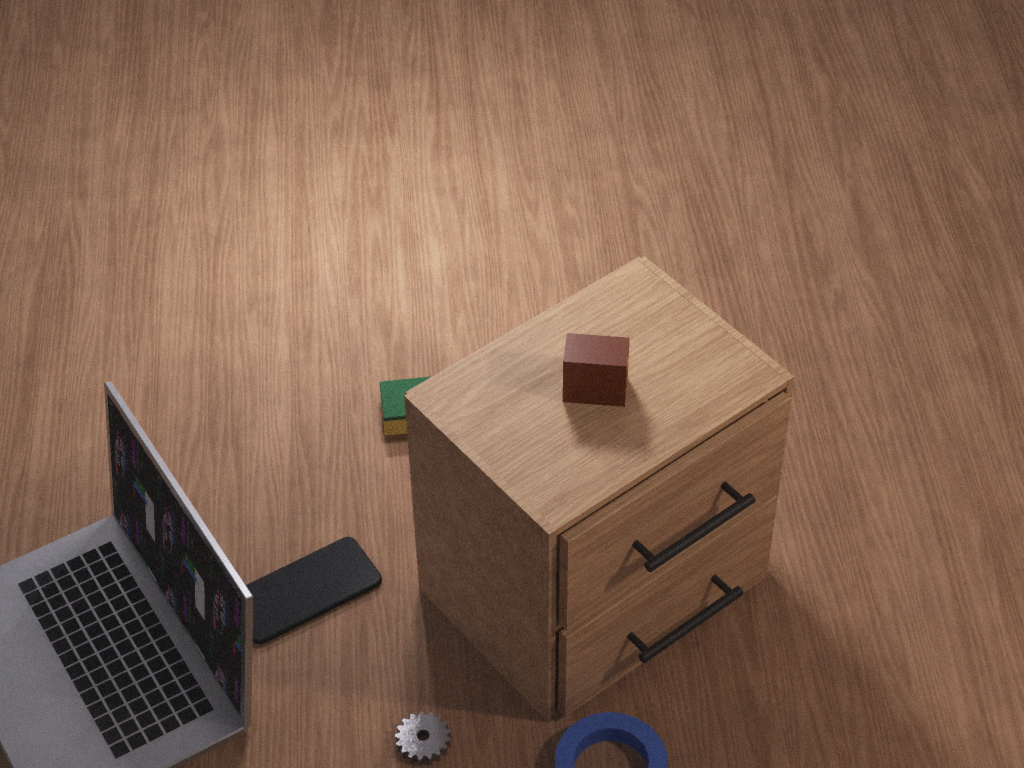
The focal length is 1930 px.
Which has the larger depth value, point (403, 520) or the block seen at (595, 369)?
Options: point (403, 520) | the block seen at (595, 369)
point (403, 520)
So how far away from us is the laptop seen at (125, 629) in this picture?
Options: 1.18 metres | 6.43 metres | 2.08 metres | 3.66 metres
2.08 metres
How far apart are the phone seen at (310, 588) and the laptop seen at (125, 629) in real space, point to point?
Options: 0.20 metres | 0.85 metres | 0.42 metres | 1.73 metres
0.20 metres
Estimate the distance from the camera to point (861, 610).
Options: 2.10 metres | 4.14 metres
2.10 metres
